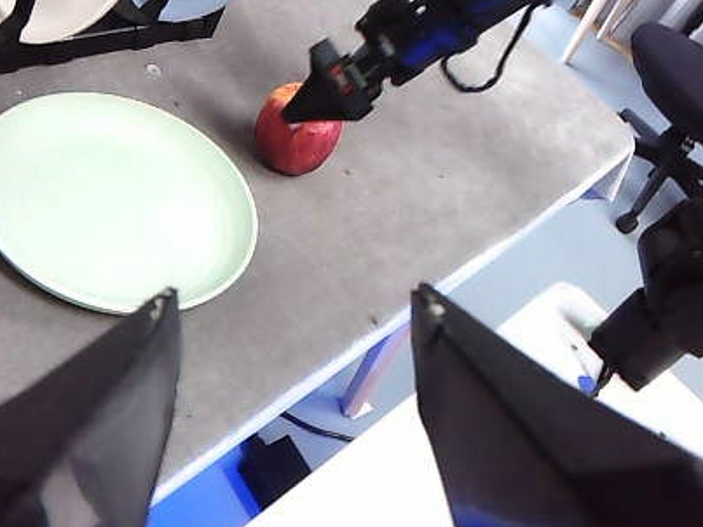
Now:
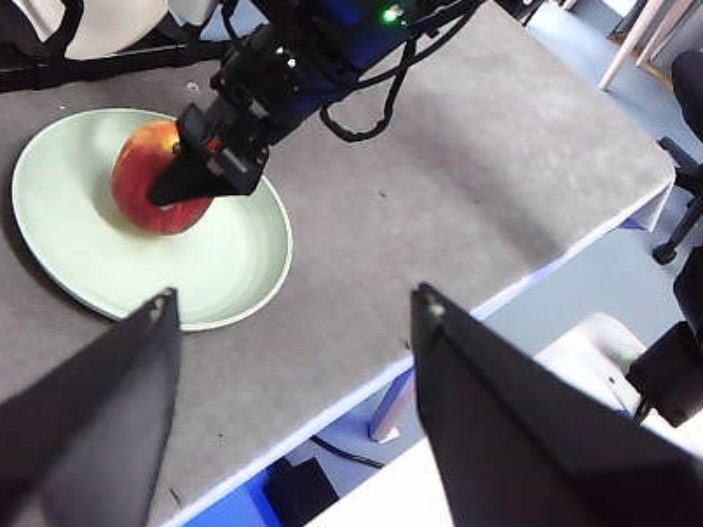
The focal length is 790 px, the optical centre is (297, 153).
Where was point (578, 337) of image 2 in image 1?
[542, 307]
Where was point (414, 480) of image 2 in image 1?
[390, 454]
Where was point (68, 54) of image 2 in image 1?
[23, 39]
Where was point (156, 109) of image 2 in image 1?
[115, 92]
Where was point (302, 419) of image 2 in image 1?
[272, 397]
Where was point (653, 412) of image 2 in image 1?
[614, 377]
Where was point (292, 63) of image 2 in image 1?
moved
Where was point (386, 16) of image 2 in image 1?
moved
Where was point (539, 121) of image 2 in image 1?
[501, 95]
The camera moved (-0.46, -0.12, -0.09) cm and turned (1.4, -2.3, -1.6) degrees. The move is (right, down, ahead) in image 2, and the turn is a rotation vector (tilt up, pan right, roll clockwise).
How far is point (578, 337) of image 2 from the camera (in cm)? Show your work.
In image 1: (542, 307)
Lens distortion: small
With the camera's turn undone = (542, 307) rotated by (-1.4, 2.3, 1.6) degrees = (574, 337)
Parallax in x = 574 - 578 = -4 px, too small to triangulate
Depth by eye ~ 68.3 cm
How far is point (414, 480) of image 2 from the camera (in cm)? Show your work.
In image 1: (390, 454)
Lens distortion: small
With the camera's turn undone = (390, 454) rotated by (-1.4, 2.3, 1.6) degrees = (415, 481)
Parallax in x = 415 - 414 = 1 px, too small to triangulate
Depth by eye ~ 51.7 cm
